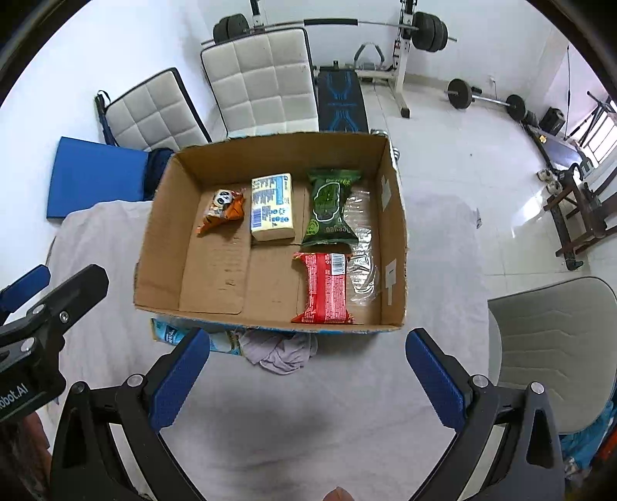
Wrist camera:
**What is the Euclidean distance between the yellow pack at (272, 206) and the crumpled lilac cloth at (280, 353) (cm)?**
Estimated: 19.6 centimetres.

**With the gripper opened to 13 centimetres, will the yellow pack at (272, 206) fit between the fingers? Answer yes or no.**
yes

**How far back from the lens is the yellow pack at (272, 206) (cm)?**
Around 31.9 centimetres.

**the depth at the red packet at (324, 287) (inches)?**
Approximately 11.6 inches.

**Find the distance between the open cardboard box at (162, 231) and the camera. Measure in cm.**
Maybe 29.9 centimetres.

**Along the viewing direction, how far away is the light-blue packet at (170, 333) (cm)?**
Somewhere near 31.1 centimetres.

